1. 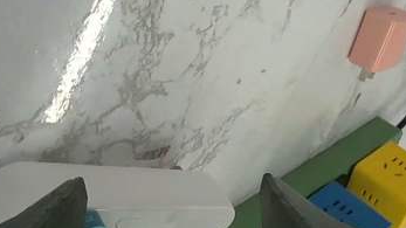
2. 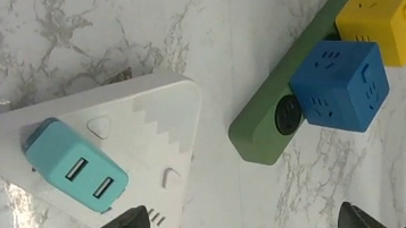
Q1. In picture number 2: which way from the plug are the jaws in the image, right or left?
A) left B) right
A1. B)

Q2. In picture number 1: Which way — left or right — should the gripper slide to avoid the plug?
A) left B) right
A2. A)

